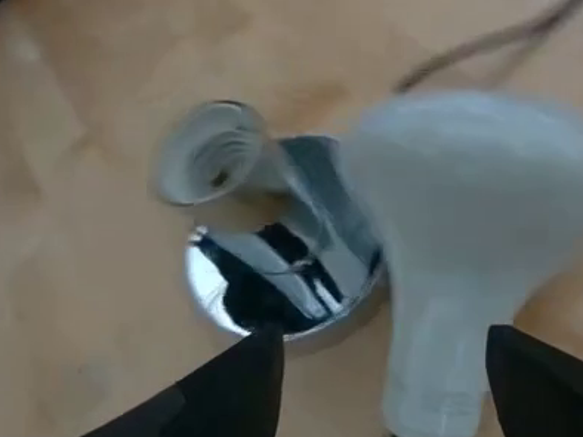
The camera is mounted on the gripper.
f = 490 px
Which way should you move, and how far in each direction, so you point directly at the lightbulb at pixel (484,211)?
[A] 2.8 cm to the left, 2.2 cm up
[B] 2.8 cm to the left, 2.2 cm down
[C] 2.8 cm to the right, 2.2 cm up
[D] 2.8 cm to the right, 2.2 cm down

[C] 2.8 cm to the right, 2.2 cm up

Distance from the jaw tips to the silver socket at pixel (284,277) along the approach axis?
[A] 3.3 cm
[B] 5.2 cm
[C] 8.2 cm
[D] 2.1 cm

[C] 8.2 cm

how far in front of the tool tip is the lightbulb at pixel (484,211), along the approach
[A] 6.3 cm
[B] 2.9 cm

[B] 2.9 cm

